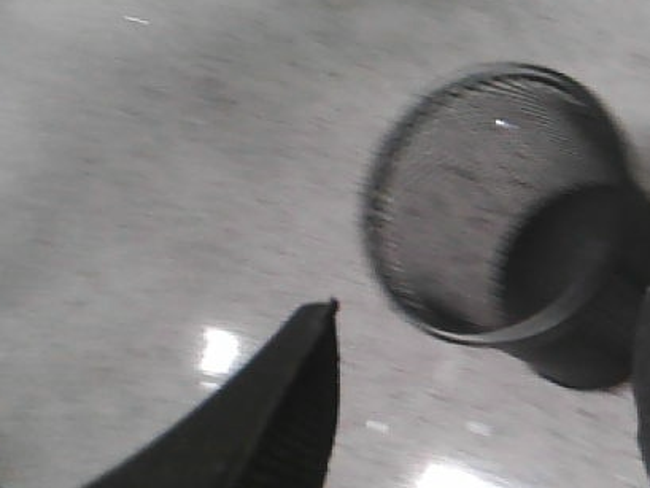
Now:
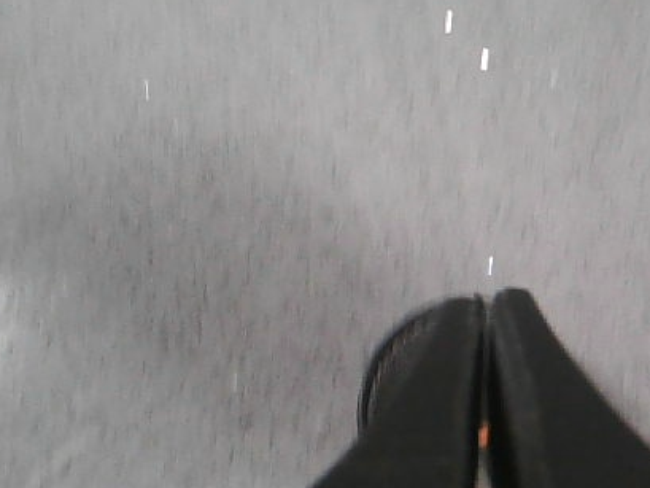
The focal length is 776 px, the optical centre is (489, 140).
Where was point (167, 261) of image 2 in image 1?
[191, 177]
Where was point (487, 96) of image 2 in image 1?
out of view
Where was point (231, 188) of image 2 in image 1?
[238, 83]
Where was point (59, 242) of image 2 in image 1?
[91, 192]
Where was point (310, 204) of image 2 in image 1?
[319, 70]
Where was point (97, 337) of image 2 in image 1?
[141, 273]
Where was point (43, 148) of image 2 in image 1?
[62, 108]
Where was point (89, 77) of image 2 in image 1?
[91, 26]
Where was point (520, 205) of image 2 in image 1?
out of view
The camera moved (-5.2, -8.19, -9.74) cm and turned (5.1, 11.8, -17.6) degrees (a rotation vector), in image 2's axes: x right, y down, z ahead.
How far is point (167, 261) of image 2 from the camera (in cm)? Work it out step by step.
Same point in image 1: (191, 177)
Lens distortion: small
With the camera's turn undone = (191, 177) rotated by (-5.1, -11.8, 17.6) degrees = (-18, 125)
Shift in x = -18 − 167 = -185 px
Pixels from centre = -18 − 489 = -507 px
Depth = (focal length × move right − pixels from centre × move ahead) ÷ shift = (776 × (-5.2) − (-507) × (-9.74)) ÷ (-185) = (-4035.2 − 4938.18) ÷ (-185) = -8973.38 ÷ (-185) = 48.5 cm
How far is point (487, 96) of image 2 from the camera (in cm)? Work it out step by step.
Same point in image 1: out of view, so can't triangulate
Depth by eye ≈ 53.9 cm
